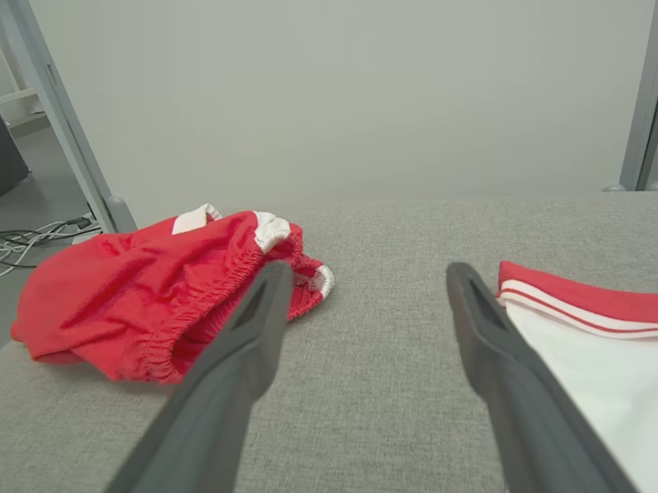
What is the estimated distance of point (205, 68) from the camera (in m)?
0.702

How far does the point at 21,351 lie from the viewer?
0.315 metres

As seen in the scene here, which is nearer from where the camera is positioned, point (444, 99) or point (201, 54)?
point (444, 99)

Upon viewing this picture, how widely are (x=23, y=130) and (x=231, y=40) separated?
2.771m

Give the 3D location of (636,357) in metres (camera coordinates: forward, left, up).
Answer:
(0.172, -0.145, -0.053)

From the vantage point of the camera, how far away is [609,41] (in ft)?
1.670

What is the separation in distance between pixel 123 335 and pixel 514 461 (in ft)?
0.811

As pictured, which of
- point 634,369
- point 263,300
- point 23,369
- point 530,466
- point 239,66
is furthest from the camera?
point 239,66

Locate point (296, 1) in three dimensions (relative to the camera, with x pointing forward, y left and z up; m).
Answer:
(0.606, 0.048, 0.365)

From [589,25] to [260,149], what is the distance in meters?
0.554

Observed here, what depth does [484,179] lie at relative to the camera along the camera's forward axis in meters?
0.663

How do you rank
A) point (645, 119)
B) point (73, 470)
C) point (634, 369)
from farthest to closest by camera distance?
point (645, 119)
point (73, 470)
point (634, 369)

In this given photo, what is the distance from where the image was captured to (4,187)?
179.4cm

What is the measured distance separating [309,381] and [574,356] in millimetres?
136

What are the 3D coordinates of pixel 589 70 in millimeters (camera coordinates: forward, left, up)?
(535, -373, 254)

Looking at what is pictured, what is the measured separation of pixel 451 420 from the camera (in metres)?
0.184

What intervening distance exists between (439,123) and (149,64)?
0.503 m

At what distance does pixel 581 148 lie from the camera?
59.1cm

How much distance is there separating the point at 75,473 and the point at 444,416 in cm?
18.3

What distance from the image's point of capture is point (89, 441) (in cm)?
22.6

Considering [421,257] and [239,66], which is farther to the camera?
[239,66]

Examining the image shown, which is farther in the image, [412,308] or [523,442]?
[412,308]

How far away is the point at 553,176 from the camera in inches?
24.58
